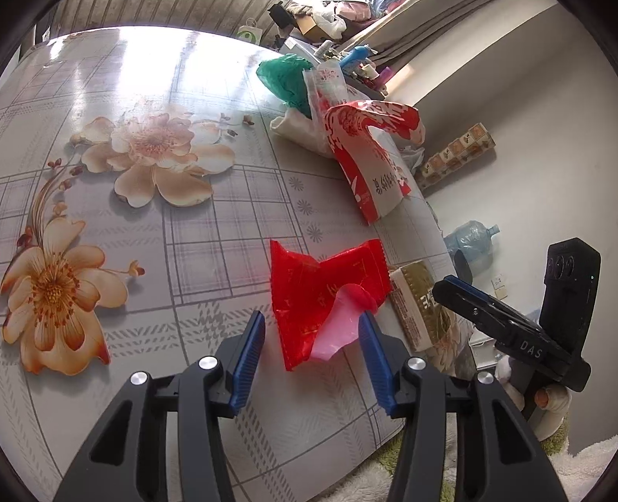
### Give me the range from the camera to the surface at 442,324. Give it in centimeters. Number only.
20.0

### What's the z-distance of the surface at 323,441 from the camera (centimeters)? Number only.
11.9

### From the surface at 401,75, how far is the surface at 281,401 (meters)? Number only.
1.699

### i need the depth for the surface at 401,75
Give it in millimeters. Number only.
1151

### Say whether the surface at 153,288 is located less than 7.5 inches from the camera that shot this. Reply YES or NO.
YES

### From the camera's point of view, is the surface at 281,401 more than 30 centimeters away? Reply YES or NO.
NO

